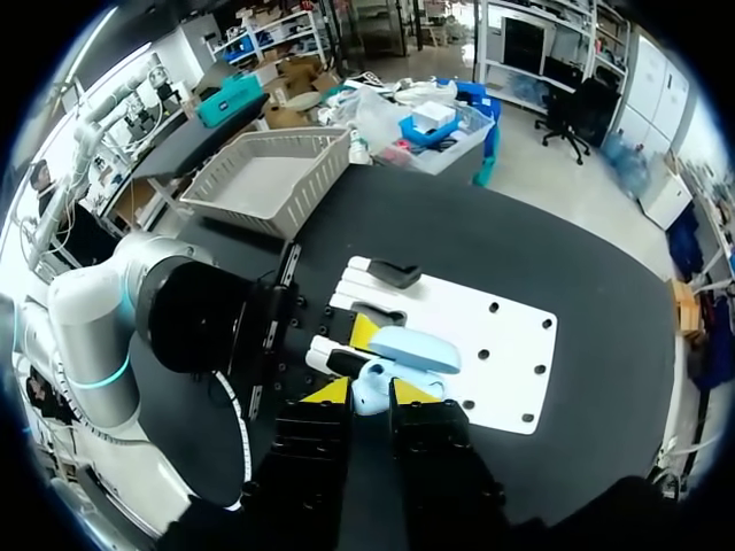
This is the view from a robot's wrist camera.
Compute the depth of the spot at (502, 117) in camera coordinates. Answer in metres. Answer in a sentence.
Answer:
The camera is separated from the spot at (502, 117) by 1.781 m.
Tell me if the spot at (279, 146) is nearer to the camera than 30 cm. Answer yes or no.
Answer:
No
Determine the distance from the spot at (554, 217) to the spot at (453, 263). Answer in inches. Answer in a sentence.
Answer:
The vector from the spot at (554, 217) to the spot at (453, 263) has a length of 9.1 in.
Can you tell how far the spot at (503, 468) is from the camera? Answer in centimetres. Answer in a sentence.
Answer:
The depth of the spot at (503, 468) is 19.7 cm.
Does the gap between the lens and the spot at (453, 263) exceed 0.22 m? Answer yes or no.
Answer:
Yes
